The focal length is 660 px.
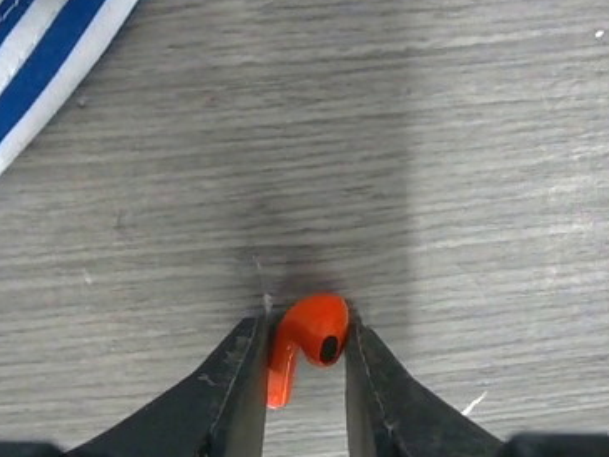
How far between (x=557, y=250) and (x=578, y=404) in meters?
0.04

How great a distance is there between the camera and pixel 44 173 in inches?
5.20

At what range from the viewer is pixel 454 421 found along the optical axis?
88mm

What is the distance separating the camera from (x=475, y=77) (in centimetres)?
12.7

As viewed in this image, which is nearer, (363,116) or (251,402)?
(251,402)

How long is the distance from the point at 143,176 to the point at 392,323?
0.205ft

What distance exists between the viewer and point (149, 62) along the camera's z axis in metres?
0.12

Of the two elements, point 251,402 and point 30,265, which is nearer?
point 251,402

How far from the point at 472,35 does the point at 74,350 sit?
10.7 cm

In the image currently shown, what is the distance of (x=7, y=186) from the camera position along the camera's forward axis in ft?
0.44

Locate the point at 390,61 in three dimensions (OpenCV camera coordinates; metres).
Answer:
(0.016, -0.032, 0.126)

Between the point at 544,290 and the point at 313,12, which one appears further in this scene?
the point at 544,290

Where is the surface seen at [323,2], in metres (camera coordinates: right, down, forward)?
(0.004, -0.041, 0.122)

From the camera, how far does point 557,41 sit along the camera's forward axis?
125 millimetres

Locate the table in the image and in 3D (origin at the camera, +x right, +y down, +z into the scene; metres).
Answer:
[581,156], at (0.056, -0.015, 0.133)

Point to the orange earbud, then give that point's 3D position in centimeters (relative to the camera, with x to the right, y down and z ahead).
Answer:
(313, 328), at (0.2, 2.1, 13.8)

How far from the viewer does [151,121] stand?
0.422 feet

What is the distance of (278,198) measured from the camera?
13.5cm

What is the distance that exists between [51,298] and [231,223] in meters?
0.04
